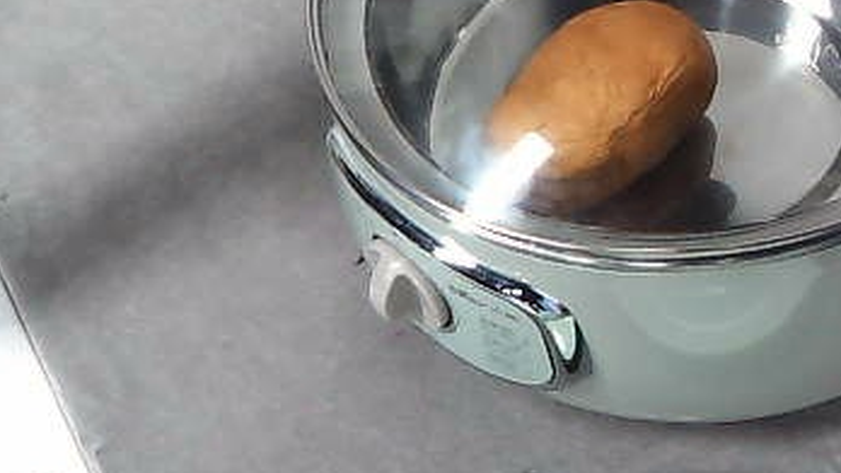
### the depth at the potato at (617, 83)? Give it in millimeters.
approx. 377 mm

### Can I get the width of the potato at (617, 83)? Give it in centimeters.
approx. 7.4 cm

